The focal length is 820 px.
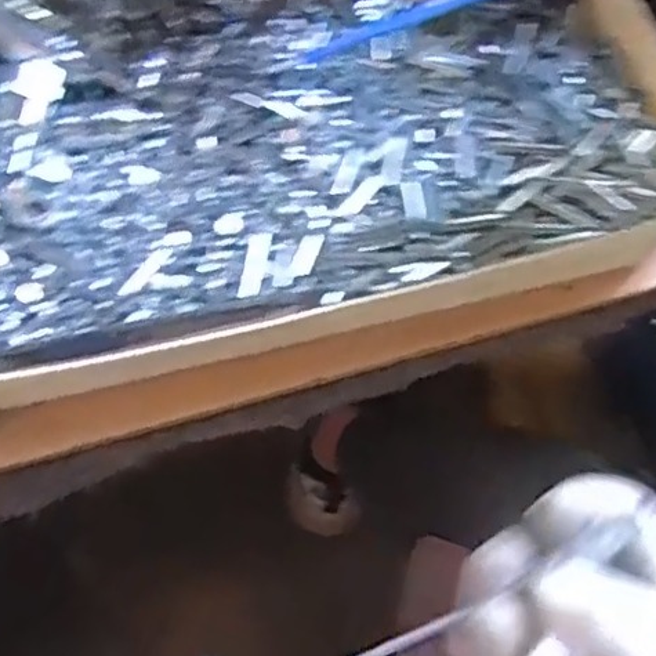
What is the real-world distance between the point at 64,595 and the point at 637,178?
31.40 inches

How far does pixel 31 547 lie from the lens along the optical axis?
2.930ft

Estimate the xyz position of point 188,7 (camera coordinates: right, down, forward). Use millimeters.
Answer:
(-66, -152, 379)

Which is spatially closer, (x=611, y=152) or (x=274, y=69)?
(x=611, y=152)

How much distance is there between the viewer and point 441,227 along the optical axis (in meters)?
0.33

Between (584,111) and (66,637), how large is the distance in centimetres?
81.1

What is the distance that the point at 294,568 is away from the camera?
0.99 meters

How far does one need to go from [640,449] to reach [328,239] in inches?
16.16

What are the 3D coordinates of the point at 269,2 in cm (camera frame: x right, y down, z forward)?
(-2.8, -16.0, 39.4)

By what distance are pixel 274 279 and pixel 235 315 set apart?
2.1 cm

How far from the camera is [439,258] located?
1.068 feet

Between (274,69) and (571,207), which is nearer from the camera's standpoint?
(571,207)

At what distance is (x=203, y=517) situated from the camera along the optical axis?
0.99 metres

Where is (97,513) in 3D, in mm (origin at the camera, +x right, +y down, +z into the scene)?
(-263, 210, 938)

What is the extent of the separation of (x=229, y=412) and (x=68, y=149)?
5.38 inches

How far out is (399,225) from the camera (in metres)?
0.33

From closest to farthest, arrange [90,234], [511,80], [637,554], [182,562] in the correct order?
1. [637,554]
2. [90,234]
3. [511,80]
4. [182,562]

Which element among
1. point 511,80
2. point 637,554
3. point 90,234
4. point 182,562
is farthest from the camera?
point 182,562

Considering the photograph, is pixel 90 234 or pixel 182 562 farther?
pixel 182 562

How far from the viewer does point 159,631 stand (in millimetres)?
965

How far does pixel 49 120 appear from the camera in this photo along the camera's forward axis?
0.36 metres

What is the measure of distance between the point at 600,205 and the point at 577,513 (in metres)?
0.12

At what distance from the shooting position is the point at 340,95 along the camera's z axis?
38.3cm
